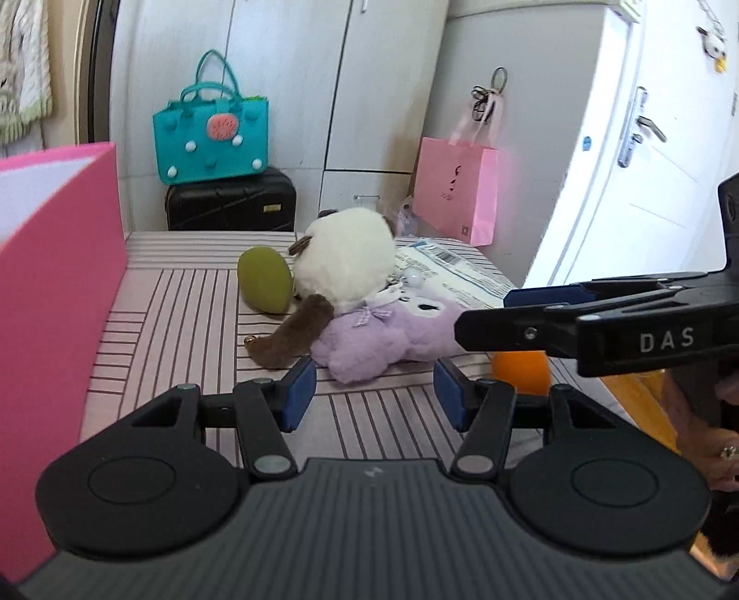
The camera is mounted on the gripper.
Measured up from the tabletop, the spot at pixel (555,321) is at 101 mm.
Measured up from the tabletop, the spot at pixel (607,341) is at 114 mm.
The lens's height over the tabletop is 164 mm.
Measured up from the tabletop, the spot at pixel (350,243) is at 60 mm.
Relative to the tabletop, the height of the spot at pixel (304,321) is 27 mm.
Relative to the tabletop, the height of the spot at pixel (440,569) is 116 mm.
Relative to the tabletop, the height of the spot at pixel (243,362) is 0 mm.
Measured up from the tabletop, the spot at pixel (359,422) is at 0 mm.
